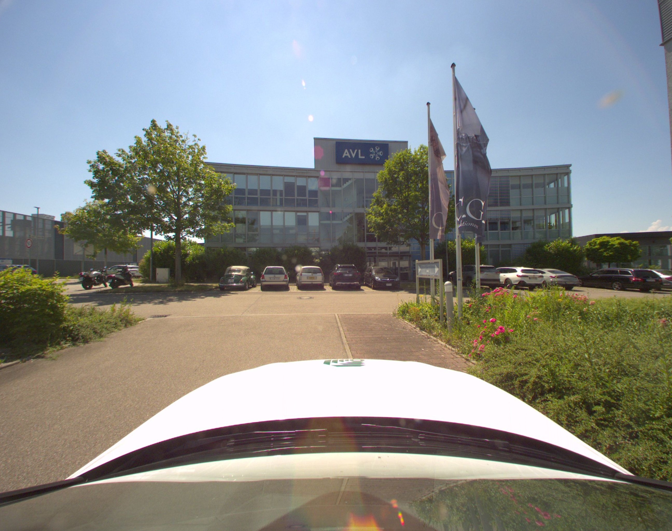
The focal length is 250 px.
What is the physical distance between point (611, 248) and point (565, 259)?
8.31 metres

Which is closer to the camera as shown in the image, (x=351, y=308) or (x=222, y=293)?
(x=351, y=308)

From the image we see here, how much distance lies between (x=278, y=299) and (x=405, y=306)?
244 inches

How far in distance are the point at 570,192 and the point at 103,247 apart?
4399 centimetres

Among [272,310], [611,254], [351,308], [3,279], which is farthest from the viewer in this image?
[611,254]

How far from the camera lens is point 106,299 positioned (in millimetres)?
10853

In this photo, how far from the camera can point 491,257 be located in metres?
26.9

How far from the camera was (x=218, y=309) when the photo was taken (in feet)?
29.2

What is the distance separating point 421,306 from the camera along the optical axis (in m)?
7.31

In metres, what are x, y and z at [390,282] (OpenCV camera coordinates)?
(3.11, 1.16, 15.81)

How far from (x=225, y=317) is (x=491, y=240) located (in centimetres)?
2780

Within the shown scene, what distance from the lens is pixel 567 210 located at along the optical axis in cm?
2651

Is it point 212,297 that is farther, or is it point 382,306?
point 212,297

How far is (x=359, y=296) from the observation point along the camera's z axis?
12.9m

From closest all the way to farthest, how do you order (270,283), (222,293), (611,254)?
(222,293) → (270,283) → (611,254)

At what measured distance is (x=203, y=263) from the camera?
20197 mm

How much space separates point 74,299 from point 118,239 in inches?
850

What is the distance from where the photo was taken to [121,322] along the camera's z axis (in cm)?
633

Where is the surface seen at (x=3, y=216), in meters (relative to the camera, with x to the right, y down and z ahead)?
(-46.42, -6.42, 34.57)

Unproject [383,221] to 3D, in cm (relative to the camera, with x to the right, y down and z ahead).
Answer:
(355, -343, 2070)

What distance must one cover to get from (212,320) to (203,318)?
58 centimetres

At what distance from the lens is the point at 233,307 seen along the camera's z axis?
9284 mm

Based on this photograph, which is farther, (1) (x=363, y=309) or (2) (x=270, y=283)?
(2) (x=270, y=283)
